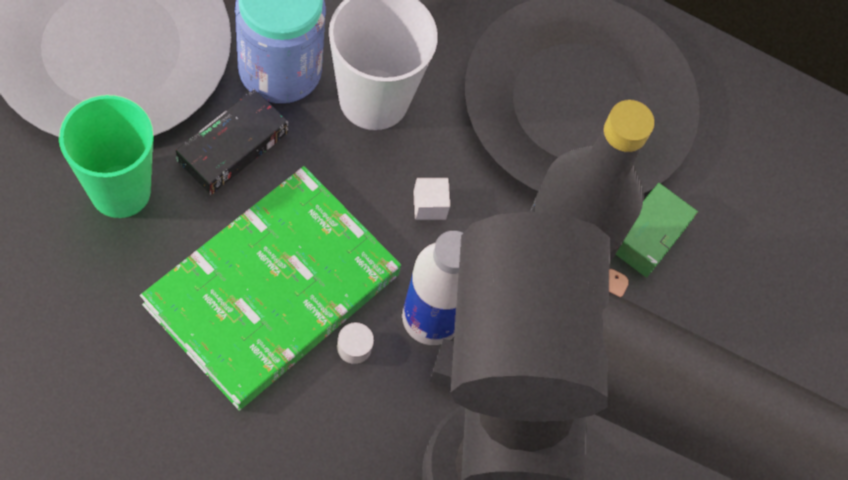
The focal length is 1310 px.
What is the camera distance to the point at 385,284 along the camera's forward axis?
3.690 ft

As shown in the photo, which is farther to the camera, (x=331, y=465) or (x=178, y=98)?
(x=178, y=98)

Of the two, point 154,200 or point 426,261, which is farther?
point 154,200

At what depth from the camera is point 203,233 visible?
113.1 cm

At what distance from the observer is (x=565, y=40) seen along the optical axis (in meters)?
1.24

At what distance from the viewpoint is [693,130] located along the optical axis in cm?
120.2

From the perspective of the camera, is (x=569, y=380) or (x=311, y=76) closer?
(x=569, y=380)

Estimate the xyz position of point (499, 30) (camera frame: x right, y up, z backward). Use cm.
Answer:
(7.1, 19.6, -122.4)

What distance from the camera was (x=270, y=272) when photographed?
3.606ft

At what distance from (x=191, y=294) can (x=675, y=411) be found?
0.50m

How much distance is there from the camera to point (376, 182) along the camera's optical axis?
3.829ft

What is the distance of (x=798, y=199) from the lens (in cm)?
120.5

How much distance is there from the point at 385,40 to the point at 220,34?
0.500ft

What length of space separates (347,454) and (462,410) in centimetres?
10.2

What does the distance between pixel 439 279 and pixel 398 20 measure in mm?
265

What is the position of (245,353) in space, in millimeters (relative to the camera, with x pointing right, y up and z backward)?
(-146, -93, -1070)

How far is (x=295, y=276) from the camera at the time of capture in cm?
110.0
